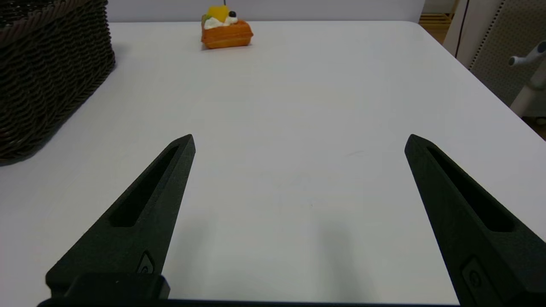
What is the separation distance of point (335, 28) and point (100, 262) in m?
0.589

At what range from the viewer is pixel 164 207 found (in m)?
0.095

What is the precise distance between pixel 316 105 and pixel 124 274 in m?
0.311

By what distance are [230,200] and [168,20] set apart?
0.538m

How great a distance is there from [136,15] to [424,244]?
68.4cm

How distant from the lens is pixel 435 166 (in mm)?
104

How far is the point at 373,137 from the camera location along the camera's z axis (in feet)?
0.978

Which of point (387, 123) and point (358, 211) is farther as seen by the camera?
point (387, 123)

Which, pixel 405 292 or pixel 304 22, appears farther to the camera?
pixel 304 22

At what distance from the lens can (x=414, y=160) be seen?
12.2 centimetres

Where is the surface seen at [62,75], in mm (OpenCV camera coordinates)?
(-245, -91, 318)

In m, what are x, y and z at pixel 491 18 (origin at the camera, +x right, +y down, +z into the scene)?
(0.803, -0.497, 1.011)

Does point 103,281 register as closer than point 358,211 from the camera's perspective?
Yes

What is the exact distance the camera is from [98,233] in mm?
75

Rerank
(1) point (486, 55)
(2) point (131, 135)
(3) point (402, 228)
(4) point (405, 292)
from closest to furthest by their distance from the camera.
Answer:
1. (4) point (405, 292)
2. (3) point (402, 228)
3. (2) point (131, 135)
4. (1) point (486, 55)

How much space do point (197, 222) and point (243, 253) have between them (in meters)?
0.048

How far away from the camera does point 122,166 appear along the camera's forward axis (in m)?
0.274

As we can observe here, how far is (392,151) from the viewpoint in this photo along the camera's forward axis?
0.281 metres

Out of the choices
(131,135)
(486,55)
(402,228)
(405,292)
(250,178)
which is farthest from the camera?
(486,55)

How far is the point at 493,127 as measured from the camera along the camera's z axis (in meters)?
0.306

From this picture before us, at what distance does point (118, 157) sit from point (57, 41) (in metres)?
0.153

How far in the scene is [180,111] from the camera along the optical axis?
34.4 centimetres

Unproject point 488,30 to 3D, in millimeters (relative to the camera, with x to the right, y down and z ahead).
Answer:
(808, -465, 1030)
